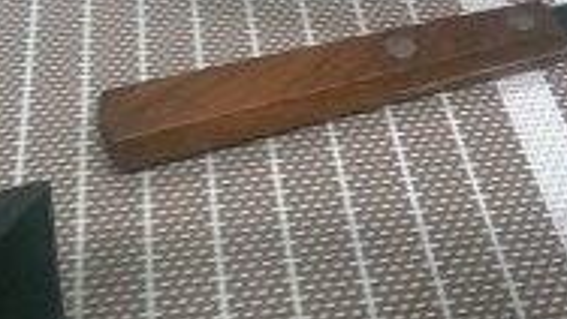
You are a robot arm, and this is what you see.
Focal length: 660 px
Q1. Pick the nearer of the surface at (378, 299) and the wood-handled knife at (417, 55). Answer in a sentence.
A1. That would be the surface at (378, 299).

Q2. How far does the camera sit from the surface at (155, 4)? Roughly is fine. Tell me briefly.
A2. Estimated at 16 cm.

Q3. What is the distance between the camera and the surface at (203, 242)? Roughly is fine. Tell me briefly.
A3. Roughly 12 cm.

